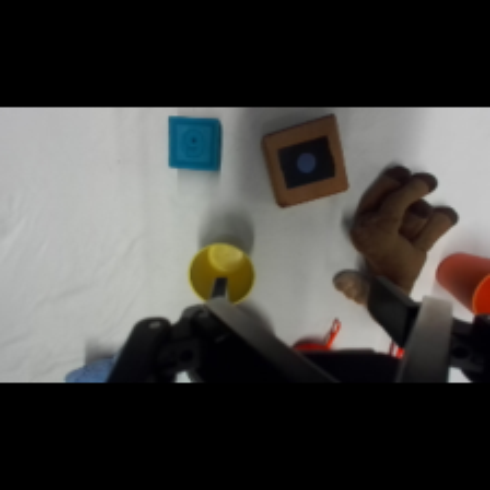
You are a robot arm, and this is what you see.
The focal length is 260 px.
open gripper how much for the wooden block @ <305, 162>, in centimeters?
8.7
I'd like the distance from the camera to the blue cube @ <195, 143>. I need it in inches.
11.8
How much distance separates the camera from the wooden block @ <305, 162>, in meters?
0.316
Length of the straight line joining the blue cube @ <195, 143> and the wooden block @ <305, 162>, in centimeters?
13.0
